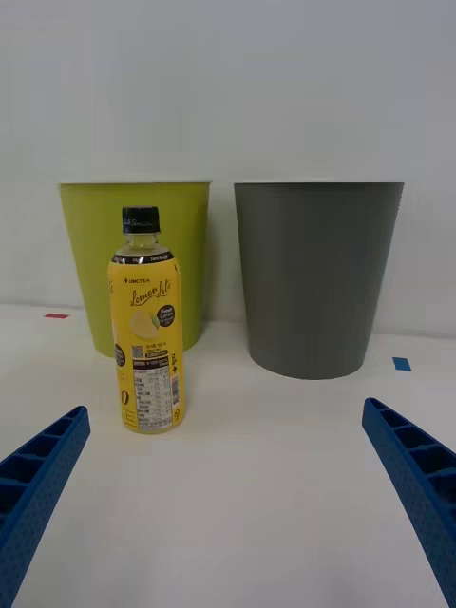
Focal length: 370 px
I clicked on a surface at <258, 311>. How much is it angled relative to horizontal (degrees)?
84
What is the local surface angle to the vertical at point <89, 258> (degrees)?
8
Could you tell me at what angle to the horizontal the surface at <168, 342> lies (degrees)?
89
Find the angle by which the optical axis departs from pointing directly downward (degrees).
72
